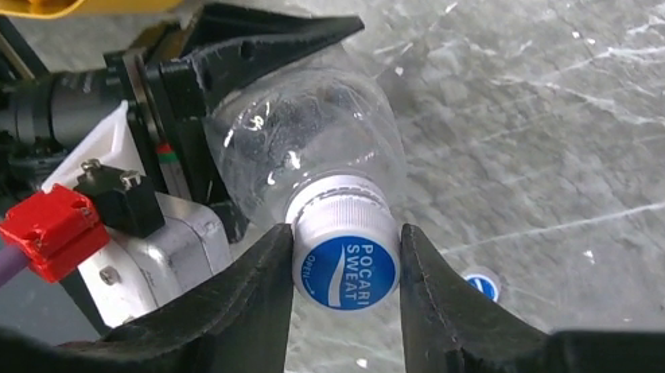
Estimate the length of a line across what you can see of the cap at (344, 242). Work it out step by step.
Physical size ≈ 3.9 cm
Edge pixels: (337, 175), (352, 310)
Size in pixels = √((352 - 337)² + (310 - 175)²) = 136 px
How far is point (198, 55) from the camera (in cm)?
18.3
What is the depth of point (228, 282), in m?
0.10
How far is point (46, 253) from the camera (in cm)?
12.5
